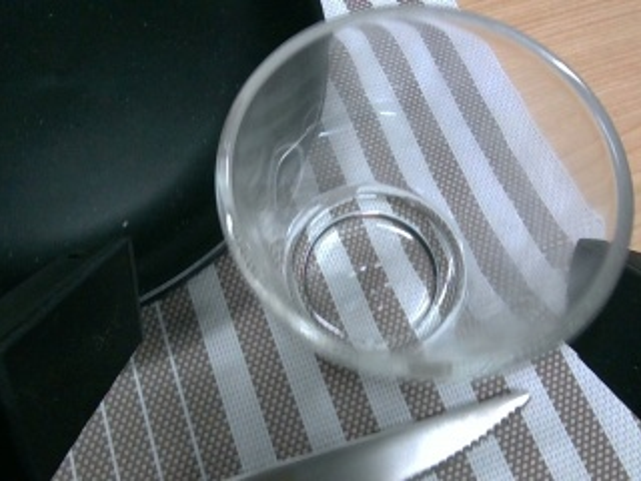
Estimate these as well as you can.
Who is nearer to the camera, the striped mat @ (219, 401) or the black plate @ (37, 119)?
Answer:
Should be the striped mat.
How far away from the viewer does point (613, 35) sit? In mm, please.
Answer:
Roughly 196 mm.
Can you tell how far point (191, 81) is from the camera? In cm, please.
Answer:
17.4 cm or so.
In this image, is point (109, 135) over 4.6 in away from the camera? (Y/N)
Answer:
Y
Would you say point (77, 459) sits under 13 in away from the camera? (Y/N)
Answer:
Y
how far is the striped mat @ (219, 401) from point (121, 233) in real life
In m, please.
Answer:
Roughly 0.067 m in a straight line.
